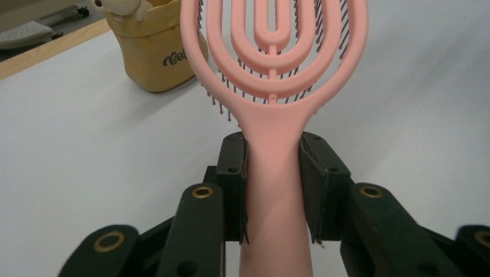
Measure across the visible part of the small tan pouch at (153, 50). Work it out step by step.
True span ≈ 6.7 cm
Opposite edges: (145, 18), (165, 90)
Apparent span = √((165 − 145)² + (90 − 18)²) = 75 px
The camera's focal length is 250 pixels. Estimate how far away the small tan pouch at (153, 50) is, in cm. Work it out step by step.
Depth = focal length × true span ÷ apparent span = 250 × 6.7 ÷ 75 = 22.3 cm
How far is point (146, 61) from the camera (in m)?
0.221
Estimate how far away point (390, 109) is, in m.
0.211
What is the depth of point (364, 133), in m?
0.198
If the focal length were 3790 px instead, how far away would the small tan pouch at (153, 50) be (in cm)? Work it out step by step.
Depth = focal length × true span ÷ apparent span = 3790 × 6.7 ÷ 75 = 338.6 cm
